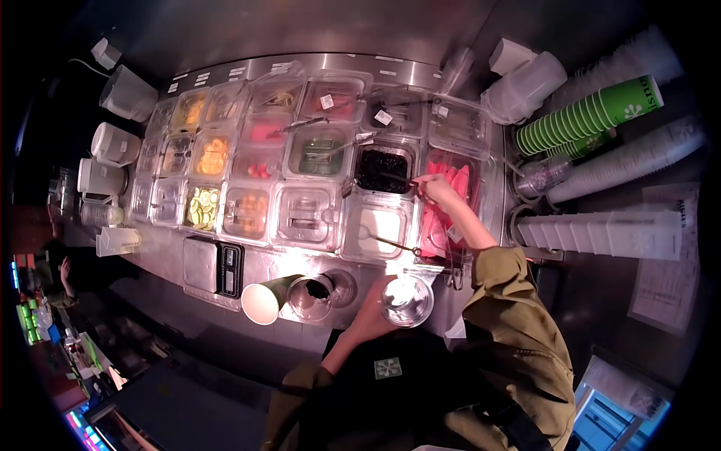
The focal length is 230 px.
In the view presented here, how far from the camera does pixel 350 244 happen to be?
2.011 feet

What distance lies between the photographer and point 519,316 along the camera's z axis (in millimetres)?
271

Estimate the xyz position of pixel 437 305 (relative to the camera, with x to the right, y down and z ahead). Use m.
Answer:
(0.214, 0.229, 0.622)

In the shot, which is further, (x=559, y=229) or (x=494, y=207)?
(x=494, y=207)

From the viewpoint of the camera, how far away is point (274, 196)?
1.782 feet

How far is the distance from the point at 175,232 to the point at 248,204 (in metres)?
0.283

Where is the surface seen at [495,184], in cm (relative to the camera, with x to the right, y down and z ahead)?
(36.1, -11.7, 55.7)

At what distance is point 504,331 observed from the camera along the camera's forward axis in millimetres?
265

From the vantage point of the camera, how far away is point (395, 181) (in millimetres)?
613

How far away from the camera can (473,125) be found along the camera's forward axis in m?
0.533

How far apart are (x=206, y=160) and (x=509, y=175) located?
36.09 inches

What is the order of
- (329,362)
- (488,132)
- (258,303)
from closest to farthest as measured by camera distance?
1. (329,362)
2. (258,303)
3. (488,132)

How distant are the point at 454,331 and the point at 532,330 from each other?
35.0cm

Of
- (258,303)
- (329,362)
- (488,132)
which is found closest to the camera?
(329,362)

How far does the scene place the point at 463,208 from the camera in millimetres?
408

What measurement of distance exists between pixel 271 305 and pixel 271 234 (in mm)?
196

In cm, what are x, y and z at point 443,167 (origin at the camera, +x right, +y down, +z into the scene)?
(20.4, -15.1, 55.9)

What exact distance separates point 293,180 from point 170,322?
1825mm

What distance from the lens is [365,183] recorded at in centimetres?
60.7

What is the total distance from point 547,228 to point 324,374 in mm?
583

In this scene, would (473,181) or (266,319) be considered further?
(473,181)

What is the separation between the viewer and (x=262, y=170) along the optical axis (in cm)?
62.4
